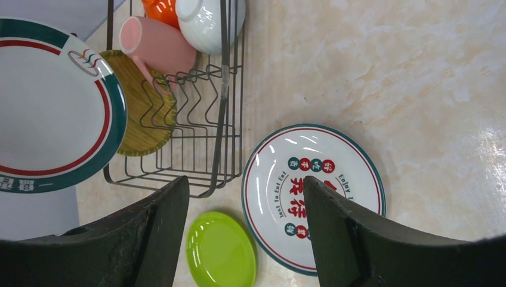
Going 0.1 metres along the direction the fingers point: short of the pink cup at pixel column 153, row 43 still?
Options: No | Yes
Answer:
Yes
Is the white plate at pixel column 306, row 149 at a distance of less than 0.1 metres from the tips of the gripper fingers?
Options: No | Yes
Answer:
No
Looking at the image, how far left or right of the fingertips is the pink cup at pixel column 153, row 43?
Options: left by 0.15 metres | right by 0.15 metres
Answer:
left by 0.15 metres
